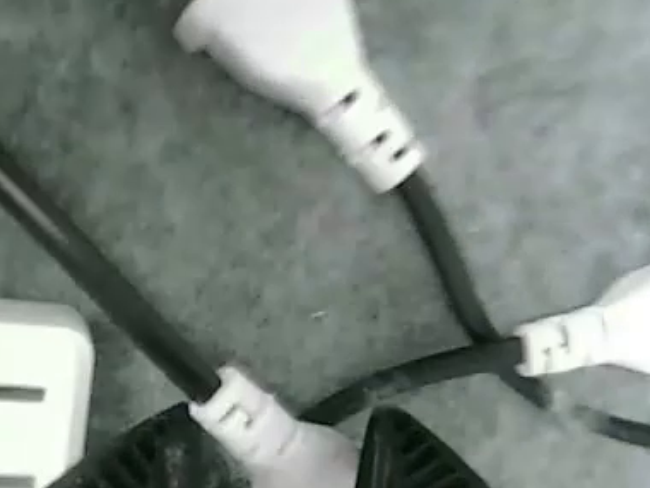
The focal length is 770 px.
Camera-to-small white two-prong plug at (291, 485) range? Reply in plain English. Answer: The small white two-prong plug at (291, 485) is at a depth of 120 mm.
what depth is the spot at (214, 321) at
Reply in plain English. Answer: The distance from the camera to the spot at (214, 321) is 123 mm.
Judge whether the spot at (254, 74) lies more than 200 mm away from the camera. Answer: No.
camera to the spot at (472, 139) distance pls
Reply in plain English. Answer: The depth of the spot at (472, 139) is 135 mm.
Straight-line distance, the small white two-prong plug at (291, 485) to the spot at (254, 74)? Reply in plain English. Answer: Going straight from the small white two-prong plug at (291, 485) to the spot at (254, 74) covers 64 mm.
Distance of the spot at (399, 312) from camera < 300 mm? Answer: Yes.
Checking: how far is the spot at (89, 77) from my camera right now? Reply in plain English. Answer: The spot at (89, 77) is at a depth of 111 mm.
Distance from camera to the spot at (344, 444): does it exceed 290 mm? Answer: No.
